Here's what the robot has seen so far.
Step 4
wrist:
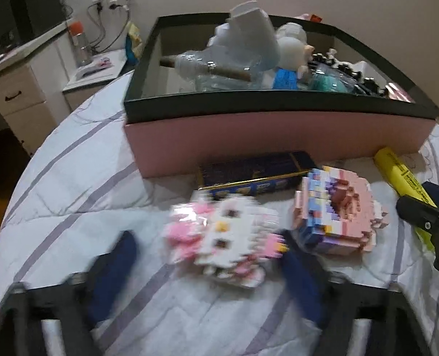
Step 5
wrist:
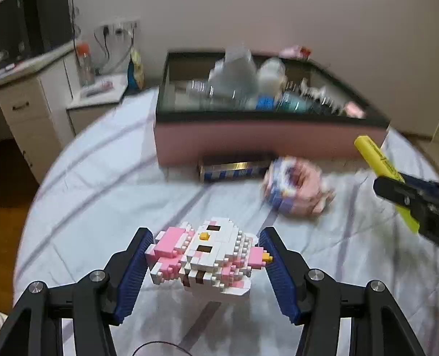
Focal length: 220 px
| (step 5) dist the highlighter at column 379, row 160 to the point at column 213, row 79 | 19 cm |
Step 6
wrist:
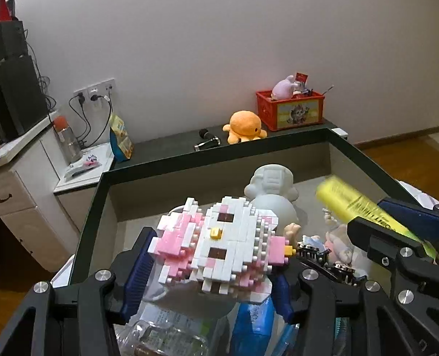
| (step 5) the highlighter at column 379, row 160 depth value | 16 cm |
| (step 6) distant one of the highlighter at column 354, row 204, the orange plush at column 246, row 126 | The orange plush |
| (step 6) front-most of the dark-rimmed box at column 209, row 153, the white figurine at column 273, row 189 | The white figurine |
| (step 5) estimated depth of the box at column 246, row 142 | 20 cm |
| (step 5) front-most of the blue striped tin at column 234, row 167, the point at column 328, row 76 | The blue striped tin at column 234, row 167 |
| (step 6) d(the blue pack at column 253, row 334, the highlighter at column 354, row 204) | 10 cm |
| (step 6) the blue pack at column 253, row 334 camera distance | 11 cm |
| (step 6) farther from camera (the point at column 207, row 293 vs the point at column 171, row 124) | The point at column 171, row 124 |
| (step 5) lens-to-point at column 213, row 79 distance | 23 cm |
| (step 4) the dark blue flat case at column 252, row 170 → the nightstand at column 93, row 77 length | 101 cm |
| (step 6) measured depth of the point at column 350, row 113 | 138 cm |
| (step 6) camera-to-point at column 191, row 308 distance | 9 cm |
